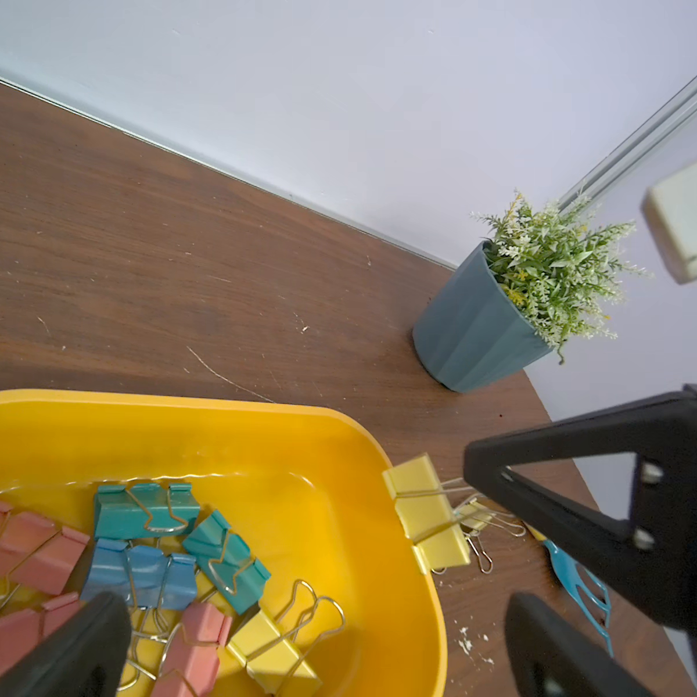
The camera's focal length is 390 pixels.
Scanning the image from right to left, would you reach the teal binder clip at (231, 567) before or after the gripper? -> after
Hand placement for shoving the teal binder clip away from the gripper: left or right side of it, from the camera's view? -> right
